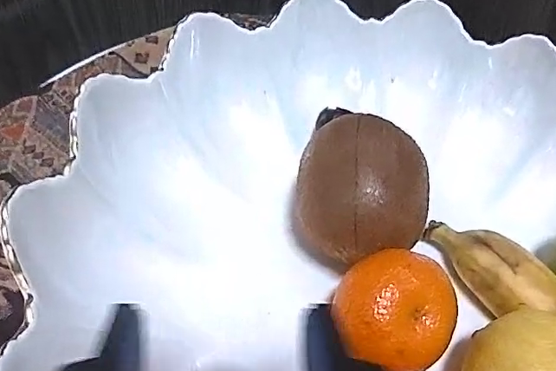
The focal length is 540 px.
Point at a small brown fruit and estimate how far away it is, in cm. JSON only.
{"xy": [360, 178], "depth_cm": 19.6}
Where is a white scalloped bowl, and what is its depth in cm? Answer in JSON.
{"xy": [168, 214], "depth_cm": 22.0}
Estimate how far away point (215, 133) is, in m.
0.24
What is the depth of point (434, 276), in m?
0.17
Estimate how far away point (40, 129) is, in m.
0.29
